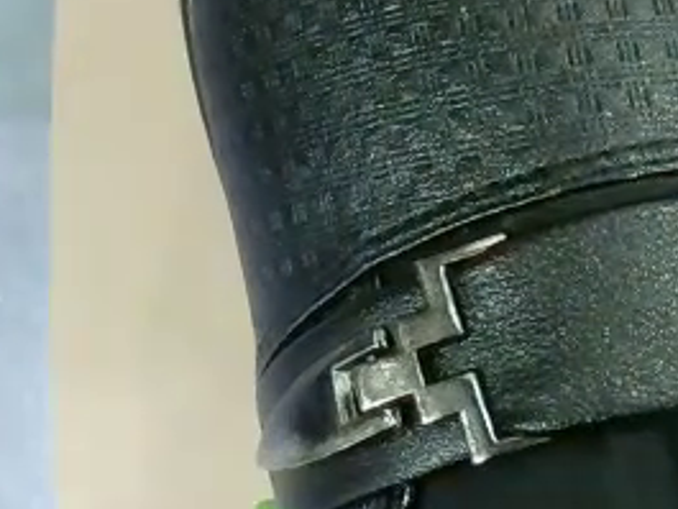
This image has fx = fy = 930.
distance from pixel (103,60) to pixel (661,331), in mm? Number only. 239
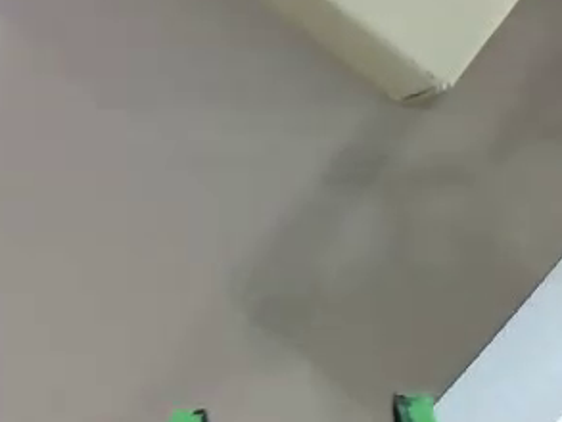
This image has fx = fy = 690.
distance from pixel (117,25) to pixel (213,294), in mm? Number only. 174
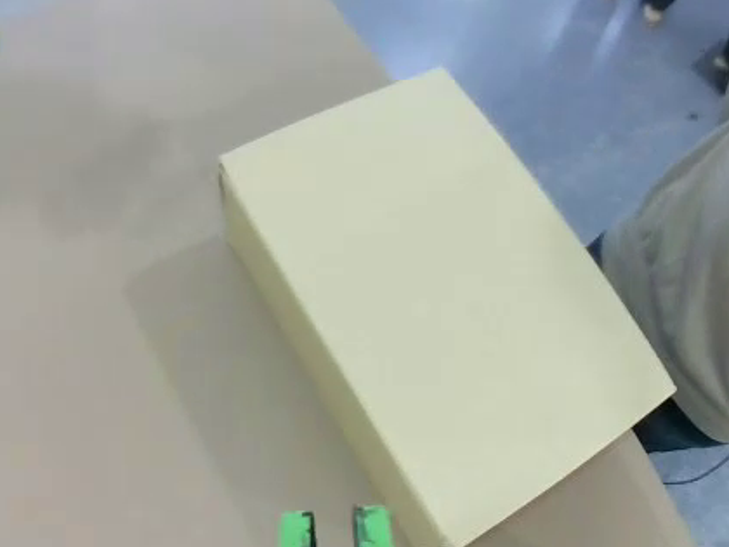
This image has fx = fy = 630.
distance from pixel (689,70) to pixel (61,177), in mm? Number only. 2351
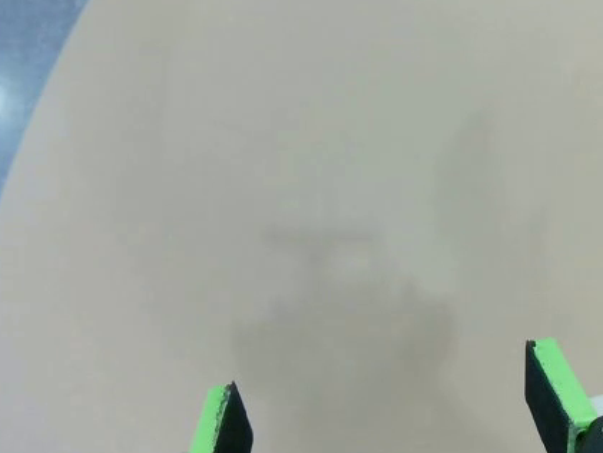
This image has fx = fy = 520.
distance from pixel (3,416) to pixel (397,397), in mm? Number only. 361
